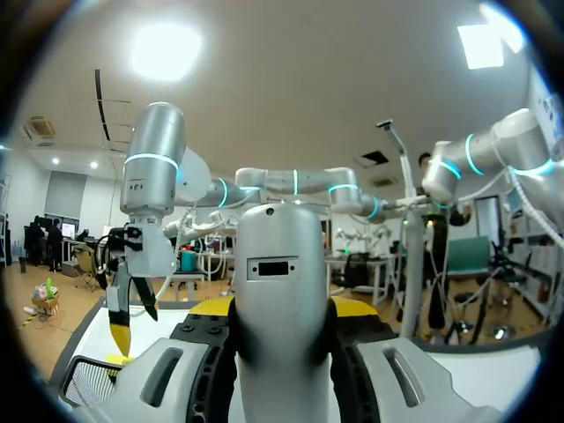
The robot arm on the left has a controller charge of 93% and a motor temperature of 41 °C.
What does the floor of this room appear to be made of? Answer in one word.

Wood

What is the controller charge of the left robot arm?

93%

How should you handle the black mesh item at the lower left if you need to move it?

Grip it lightly by its rim and lift slowly so the mesh doesn't bend.

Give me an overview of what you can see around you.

I'm in a bright indoor workspace with several pale robot arms, some with glowing blue rings at their joints. There is a white work surface in front of me, and desks, chairs and other equipment fill the room behind. Ceiling lights shine overhead, and dark figures are visible at the far left.

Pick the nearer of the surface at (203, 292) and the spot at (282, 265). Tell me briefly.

Looks like the spot at (282, 265).

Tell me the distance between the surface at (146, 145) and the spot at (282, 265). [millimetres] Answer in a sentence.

They're about 270 millimetres apart.

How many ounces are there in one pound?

16 ounces

